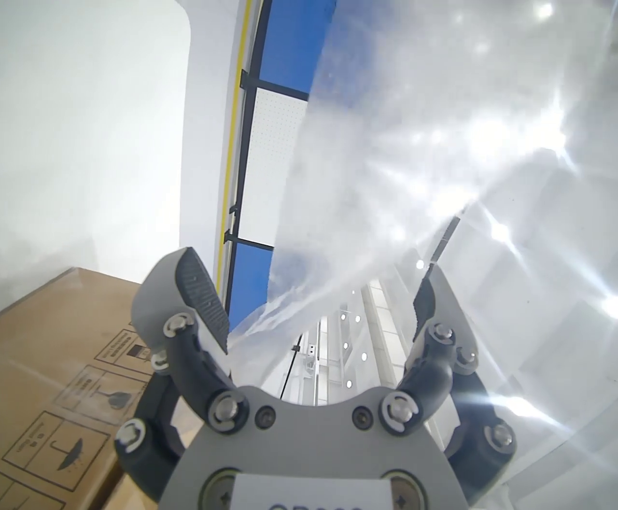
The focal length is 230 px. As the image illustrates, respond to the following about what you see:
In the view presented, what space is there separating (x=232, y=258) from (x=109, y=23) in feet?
8.874

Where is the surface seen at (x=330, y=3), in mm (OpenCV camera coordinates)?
(133, -1977, 1671)

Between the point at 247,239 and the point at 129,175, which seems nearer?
the point at 129,175

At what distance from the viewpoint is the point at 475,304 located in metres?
3.699

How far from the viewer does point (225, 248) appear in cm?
273.6

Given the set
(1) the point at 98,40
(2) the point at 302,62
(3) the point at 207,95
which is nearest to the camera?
(1) the point at 98,40

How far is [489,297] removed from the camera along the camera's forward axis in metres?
3.473

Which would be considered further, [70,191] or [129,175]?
[129,175]

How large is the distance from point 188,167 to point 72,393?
170.3cm

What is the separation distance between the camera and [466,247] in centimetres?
412.3

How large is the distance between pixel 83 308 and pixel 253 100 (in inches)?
93.14

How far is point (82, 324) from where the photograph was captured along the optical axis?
0.191m

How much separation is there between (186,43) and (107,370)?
0.425 m

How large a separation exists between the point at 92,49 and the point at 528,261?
167.12 inches

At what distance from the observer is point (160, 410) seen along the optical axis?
72 mm

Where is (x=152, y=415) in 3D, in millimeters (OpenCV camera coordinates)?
(-52, 51, 70)

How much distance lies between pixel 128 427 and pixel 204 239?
2.269m

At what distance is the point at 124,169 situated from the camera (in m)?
0.278

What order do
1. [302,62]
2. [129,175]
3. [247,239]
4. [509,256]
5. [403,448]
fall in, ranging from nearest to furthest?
1. [403,448]
2. [129,175]
3. [302,62]
4. [247,239]
5. [509,256]

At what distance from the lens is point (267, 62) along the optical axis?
1.898 metres

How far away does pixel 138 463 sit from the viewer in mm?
58

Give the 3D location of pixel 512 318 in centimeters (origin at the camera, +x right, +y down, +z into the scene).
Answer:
(273.2, 88.1, 302.4)

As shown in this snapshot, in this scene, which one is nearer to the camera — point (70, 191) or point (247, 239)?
point (70, 191)
